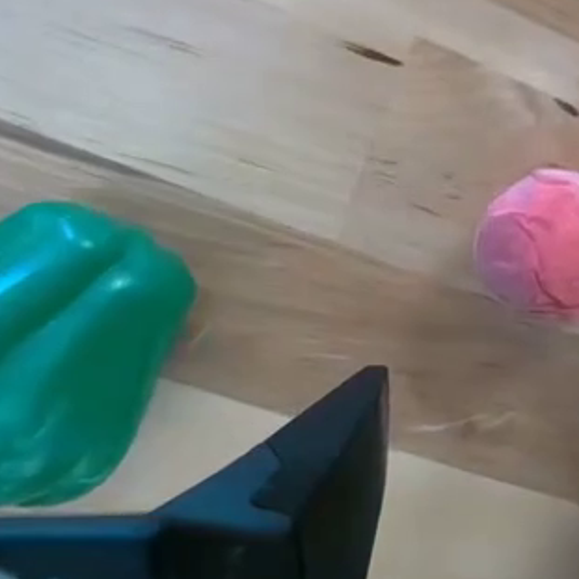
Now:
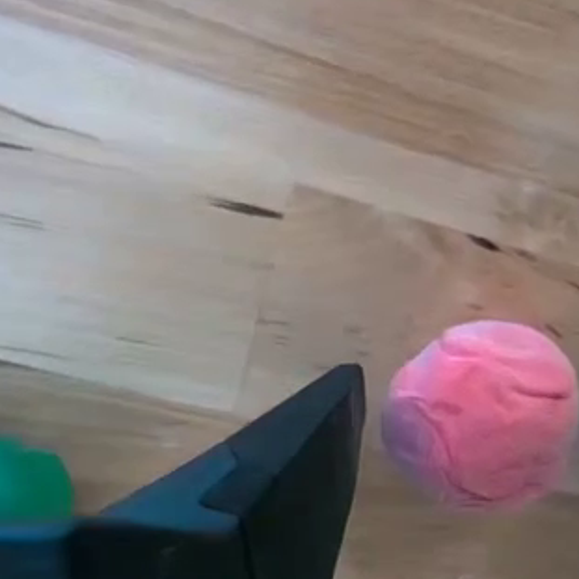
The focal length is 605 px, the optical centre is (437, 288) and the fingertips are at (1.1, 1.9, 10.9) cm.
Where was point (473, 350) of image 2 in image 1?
[564, 180]
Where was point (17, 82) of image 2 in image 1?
out of view
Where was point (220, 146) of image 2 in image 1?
out of view
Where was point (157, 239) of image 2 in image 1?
[291, 73]
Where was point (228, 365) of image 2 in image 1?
[336, 197]
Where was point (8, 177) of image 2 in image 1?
[170, 3]
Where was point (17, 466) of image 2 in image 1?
[159, 257]
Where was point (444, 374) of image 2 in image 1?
[540, 196]
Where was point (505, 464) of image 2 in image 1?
out of view
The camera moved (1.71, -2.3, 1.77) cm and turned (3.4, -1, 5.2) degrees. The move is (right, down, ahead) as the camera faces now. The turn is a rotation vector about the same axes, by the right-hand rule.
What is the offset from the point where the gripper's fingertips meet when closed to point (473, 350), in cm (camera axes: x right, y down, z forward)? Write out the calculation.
In image 1: (564, 180)
Lens distortion: small
Corrected for the turn = (564, 180) rotated by (-3.4, 1, -5.2) degrees = (565, 205)
Disparity in y = 205 - 350 = -145 px
Pixels from centre = 205 - 288 = -83 px
Depth = (focal length * move down - pixels from centre * move ahead) / disparity = (605 * (-2.3) - (-83) * 1.77) / (-145) = (-1391.5 - (-146.91)) / (-145) = -1244.59 / (-145) = 8.6 cm
Right of the camera = (x - centre x) * depth / focal length = (473 - 437) * 8.6 / 605 = 0.5 cm
Down from the camera = (y - centre y) * depth / focal length = (350 - 288) * 8.6 / 605 = 0.9 cm
From the fingertips = (right, down, depth) - fingertips = (0.5, 0.9, 8.6) - (1.1, 1.9, 10.9) = (-0.6, -1.0, -2.3) cm
Would closing now pinch that exact spot? maybe
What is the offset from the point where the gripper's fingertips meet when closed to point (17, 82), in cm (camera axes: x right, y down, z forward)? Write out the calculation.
In image 1: out of view, so can't triangulate
Depth by eye ≈ 8.9 cm
Right of the camera = (x - centre x) * depth / focal length = (17 - 437) * 8.9 / 605 = -6.2 cm
Down from the camera = (y - centre y) * depth / focal length = (82 - 288) * 8.9 / 605 = -3.0 cm
From the fingertips = (right, down, depth) - fingertips = (-6.2, -3.0, 8.9) - (1.1, 1.9, 10.9) = (-7.3, -4.9, -2.0) cm
Would closing now pinch that exact spot? no
